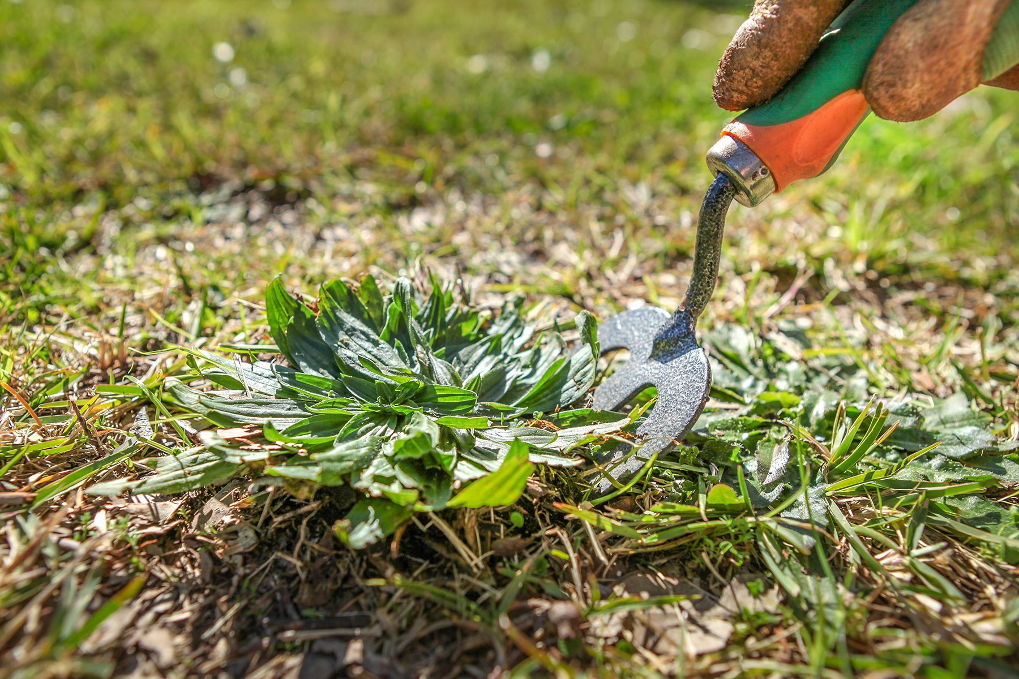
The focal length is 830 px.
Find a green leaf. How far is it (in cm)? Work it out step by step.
Location: (179, 473)
Edges: (90, 491), (267, 453)
Span in the image = sqrt((267 - 90)**2 + (491 - 453)**2) = 181 px
Actual span ~ 5.3 cm
Distance = focal length * actual span / span in the image = 830 * 5.3 / 181 = 24.3 cm
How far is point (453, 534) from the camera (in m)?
0.244
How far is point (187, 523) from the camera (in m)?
0.254
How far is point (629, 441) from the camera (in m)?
0.265
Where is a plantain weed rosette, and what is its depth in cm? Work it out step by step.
Location: (388, 402)
Edges: (95, 488), (629, 418)
Span in the image = sqrt((629 - 95)**2 + (488 - 418)**2) = 539 px
Actual span ~ 17.4 cm
Distance = focal length * actual span / span in the image = 830 * 17.4 / 539 = 26.8 cm
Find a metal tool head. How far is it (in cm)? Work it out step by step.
Location: (666, 351)
Edges: (604, 491), (727, 177)
Span in the image = sqrt((727 - 604)**2 + (491 - 177)**2) = 337 px
Actual span ~ 11.2 cm
Distance = focal length * actual span / span in the image = 830 * 11.2 / 337 = 27.6 cm
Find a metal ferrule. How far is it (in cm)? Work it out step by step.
Location: (741, 170)
Edges: (715, 142), (765, 197)
Span in the image = sqrt((765 - 715)**2 + (197 - 142)**2) = 74 px
Actual span ~ 2.2 cm
Distance = focal length * actual span / span in the image = 830 * 2.2 / 74 = 24.7 cm
